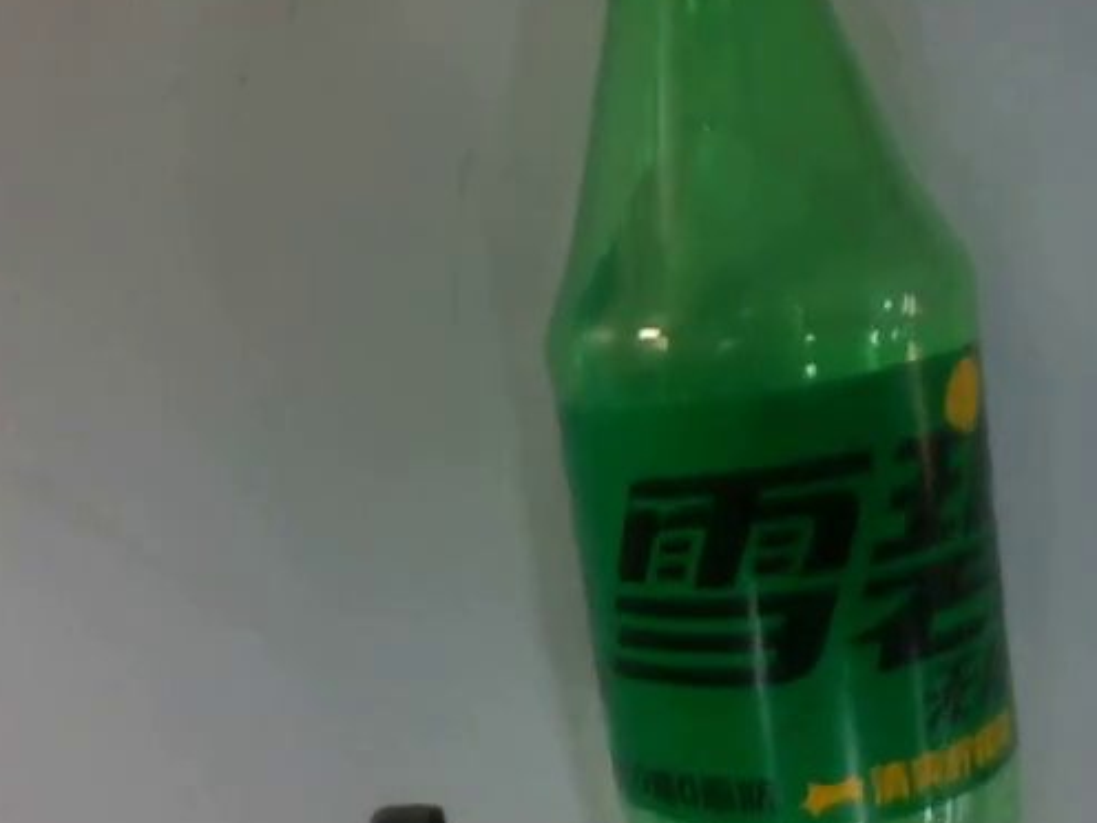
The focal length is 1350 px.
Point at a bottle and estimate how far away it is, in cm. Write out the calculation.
Pixel: (768, 368)
Edges: (575, 524), (989, 486)
Size in pixels = sqrt((989 - 575)**2 + (524 - 486)**2) = 416 px
Actual size ~ 6.0 cm
Distance from the camera = focal length * actual size / size in pixels = 1350 * 6.0 / 416 = 19.5 cm
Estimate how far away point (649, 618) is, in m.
0.19
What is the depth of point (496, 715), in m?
0.24
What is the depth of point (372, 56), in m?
0.22
